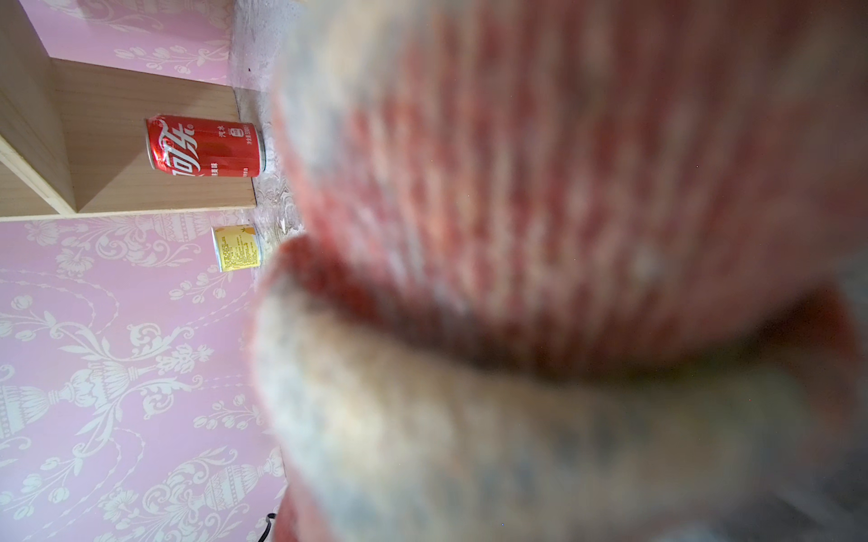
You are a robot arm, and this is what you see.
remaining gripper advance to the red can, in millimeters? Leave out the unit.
314
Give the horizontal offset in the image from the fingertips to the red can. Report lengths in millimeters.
left 282
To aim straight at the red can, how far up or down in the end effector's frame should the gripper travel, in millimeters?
up 44
